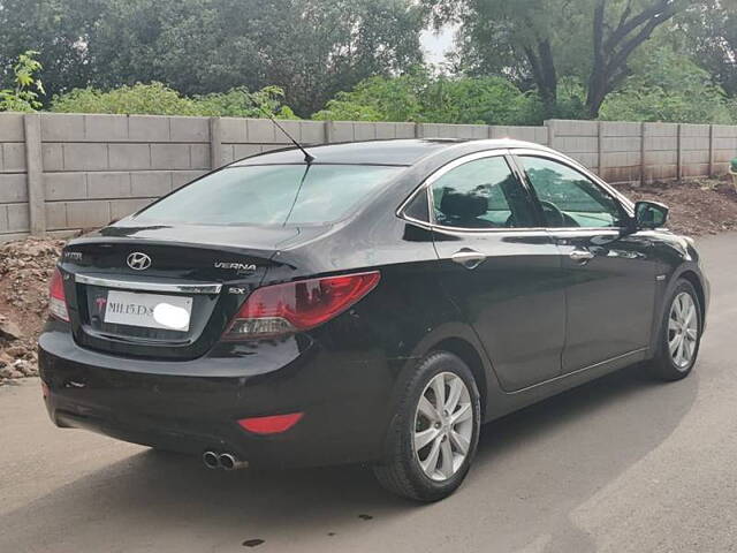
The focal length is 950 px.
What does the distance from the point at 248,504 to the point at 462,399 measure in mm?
1056

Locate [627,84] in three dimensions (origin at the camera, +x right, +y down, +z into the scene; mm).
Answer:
(9677, -7177, 35406)

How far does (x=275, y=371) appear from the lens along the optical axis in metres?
3.54

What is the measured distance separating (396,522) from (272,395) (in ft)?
2.70

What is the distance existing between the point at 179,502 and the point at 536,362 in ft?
6.08

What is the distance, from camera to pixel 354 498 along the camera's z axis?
4.20 metres

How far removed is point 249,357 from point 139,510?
1.05 meters

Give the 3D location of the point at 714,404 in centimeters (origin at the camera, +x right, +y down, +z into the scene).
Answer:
(204, 76, 557)

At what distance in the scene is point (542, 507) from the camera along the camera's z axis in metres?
4.02

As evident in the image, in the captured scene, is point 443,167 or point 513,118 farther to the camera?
point 513,118

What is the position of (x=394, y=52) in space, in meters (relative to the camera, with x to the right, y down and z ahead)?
(1.13, -9.76, 41.22)

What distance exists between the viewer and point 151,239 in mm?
3922

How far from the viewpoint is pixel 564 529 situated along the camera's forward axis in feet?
12.4

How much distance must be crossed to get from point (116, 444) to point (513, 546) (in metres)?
2.40

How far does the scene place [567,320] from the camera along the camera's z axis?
4.95 meters

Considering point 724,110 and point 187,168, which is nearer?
point 187,168

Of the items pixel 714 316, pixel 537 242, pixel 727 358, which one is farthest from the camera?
pixel 714 316

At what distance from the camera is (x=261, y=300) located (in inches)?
141

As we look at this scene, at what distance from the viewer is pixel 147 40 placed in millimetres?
39844

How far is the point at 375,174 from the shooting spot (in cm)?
445

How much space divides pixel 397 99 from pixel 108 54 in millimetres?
23506

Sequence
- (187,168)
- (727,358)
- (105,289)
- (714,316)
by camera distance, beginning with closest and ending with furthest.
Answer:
(105,289) < (727,358) < (714,316) < (187,168)
